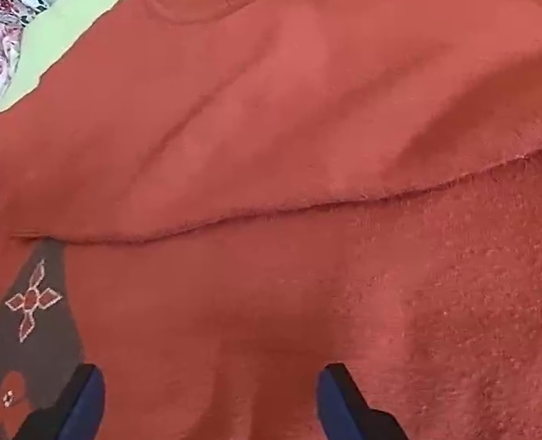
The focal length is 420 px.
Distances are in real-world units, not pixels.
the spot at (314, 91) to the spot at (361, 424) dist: 15.3 cm
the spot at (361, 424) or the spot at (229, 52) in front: The spot at (361, 424)
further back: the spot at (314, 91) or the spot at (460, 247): The spot at (314, 91)
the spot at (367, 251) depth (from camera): 14.9 cm
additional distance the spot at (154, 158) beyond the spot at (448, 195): 8.7 cm
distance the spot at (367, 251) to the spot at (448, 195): 3.7 cm
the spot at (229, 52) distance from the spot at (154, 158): 7.8 cm
